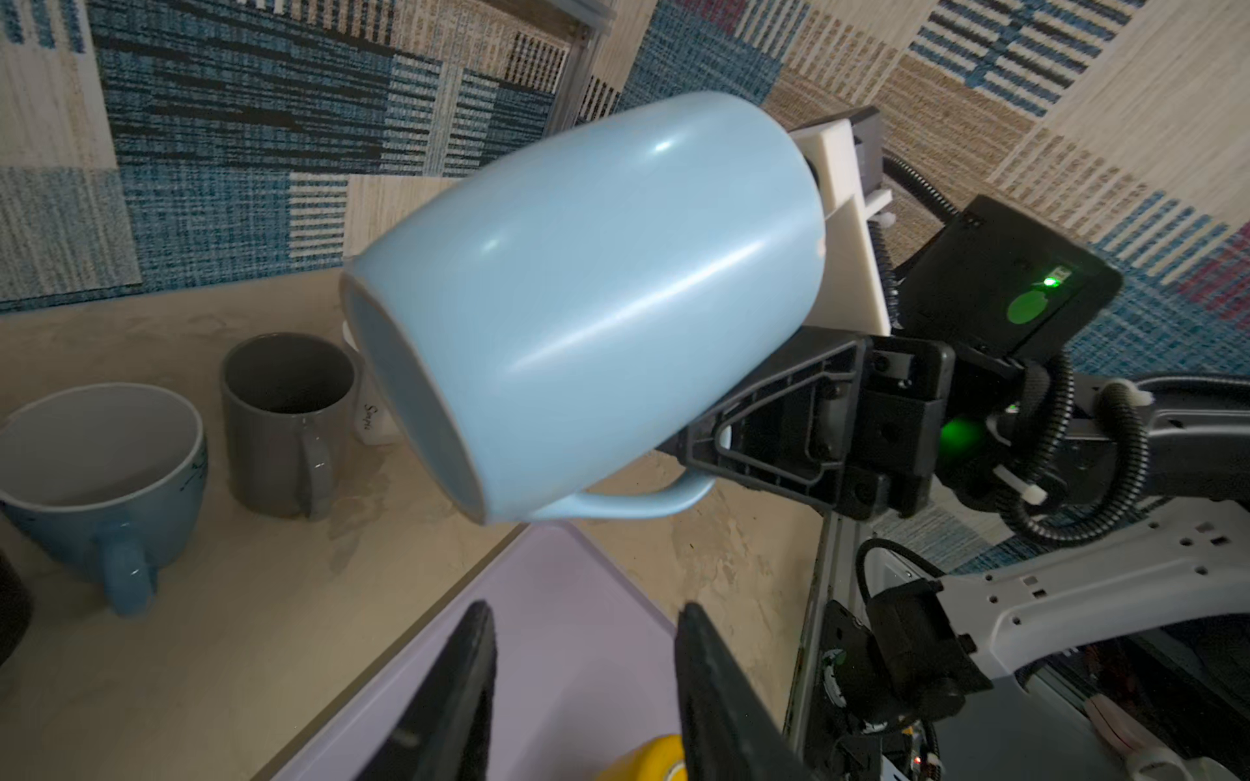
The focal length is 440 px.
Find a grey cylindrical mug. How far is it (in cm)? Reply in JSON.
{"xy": [288, 418], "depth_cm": 28.5}
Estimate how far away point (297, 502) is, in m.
0.340
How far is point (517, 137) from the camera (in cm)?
73.4
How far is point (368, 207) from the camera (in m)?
0.603
